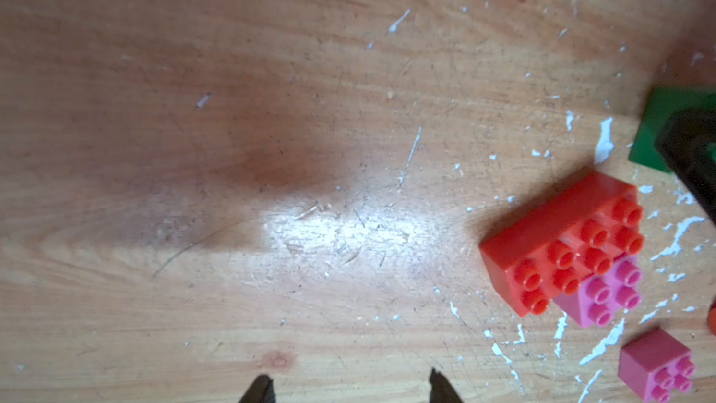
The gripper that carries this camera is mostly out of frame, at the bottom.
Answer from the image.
> Determine the vertical component, in the gripper camera image, of the green lego brick @ (x=672, y=99)'s offset from the gripper's pointing line.
6.5 cm up in the tool frame.
> How far should I advance the hand so its fingertips are level with the green lego brick @ (x=672, y=99)?
It's 7.7 cm.
> left or right to line up w/ the lilac brick @ (x=608, y=293)?
Going by the photo, right.
> Tell me whether the jaws would still fall short of the lilac brick @ (x=608, y=293) once pushed 3 cm along their axis. Reply YES or NO.
YES
